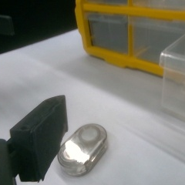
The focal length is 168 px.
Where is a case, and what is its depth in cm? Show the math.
Pixel: (82, 149)
Endpoints: (64, 169), (104, 129)
Apparent size = sqrt((104 - 64)^2 + (169 - 129)^2) = 57 px
True size ≈ 6.2 cm
Distance from the camera = focal length * true size / apparent size = 168 * 6.2 / 57 = 18.3 cm
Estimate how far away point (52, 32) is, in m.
0.568
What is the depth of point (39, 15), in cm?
51.9
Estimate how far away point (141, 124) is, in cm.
23.0
